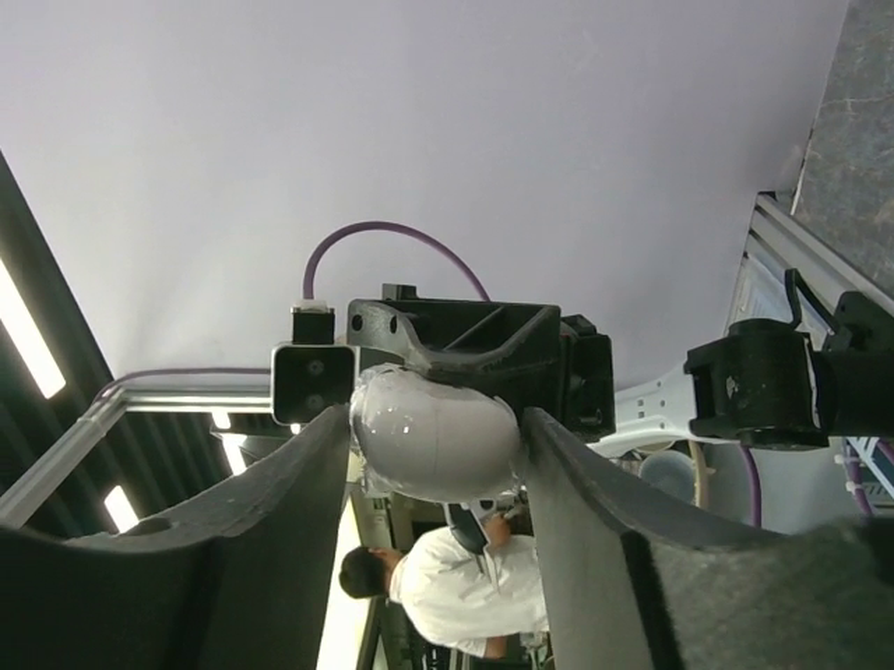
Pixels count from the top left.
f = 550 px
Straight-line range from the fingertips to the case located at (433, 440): 2.3 centimeters.
